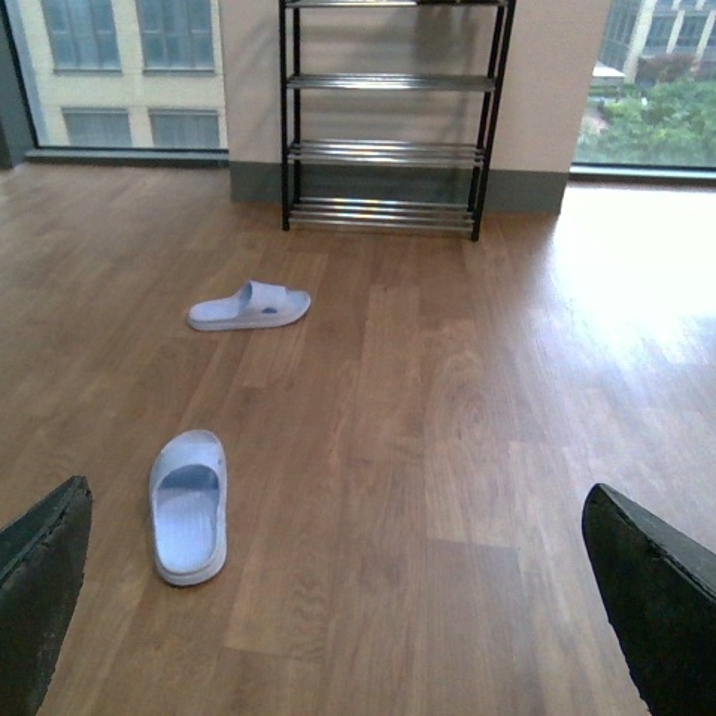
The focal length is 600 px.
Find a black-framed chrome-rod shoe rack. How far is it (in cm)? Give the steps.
Pixel: (308, 205)
Edge pixels: (282, 120), (495, 120)
Size in the image = 495 - 282 = 213 px
True size ≈ 57.2 cm
Distance = focal length * true size / size in the image = 600 * 57.2 / 213 = 161.1 cm
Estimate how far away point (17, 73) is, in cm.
212.7
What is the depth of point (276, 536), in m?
0.730
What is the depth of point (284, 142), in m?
1.608
